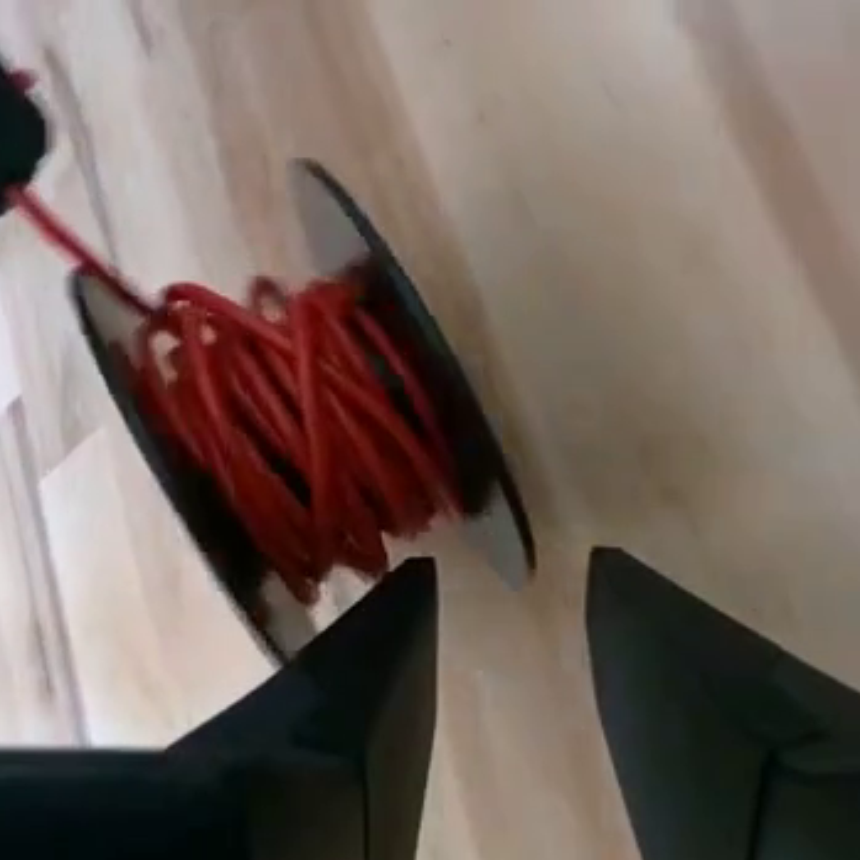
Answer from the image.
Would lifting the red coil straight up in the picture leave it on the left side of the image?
yes
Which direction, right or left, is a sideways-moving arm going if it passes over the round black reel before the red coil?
left
